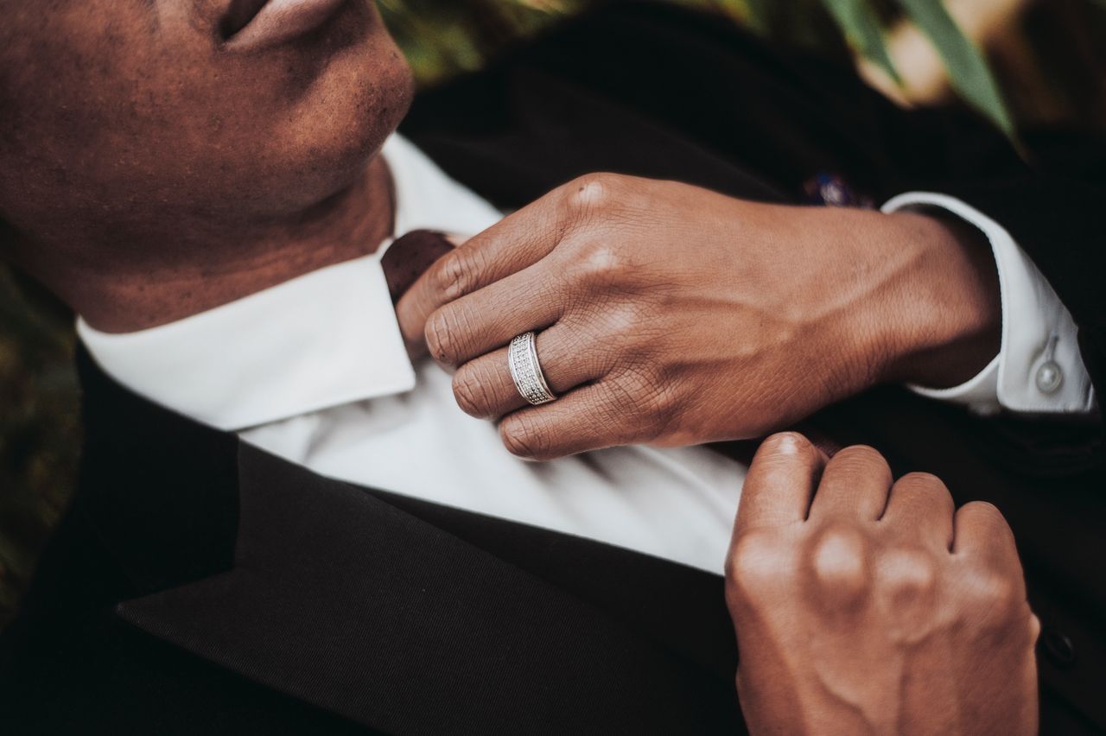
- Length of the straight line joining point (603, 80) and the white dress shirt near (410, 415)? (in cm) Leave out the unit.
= 20.2
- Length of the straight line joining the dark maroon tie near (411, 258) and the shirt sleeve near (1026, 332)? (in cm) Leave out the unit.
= 20.1
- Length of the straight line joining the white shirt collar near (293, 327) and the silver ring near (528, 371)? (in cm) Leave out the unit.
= 8.9
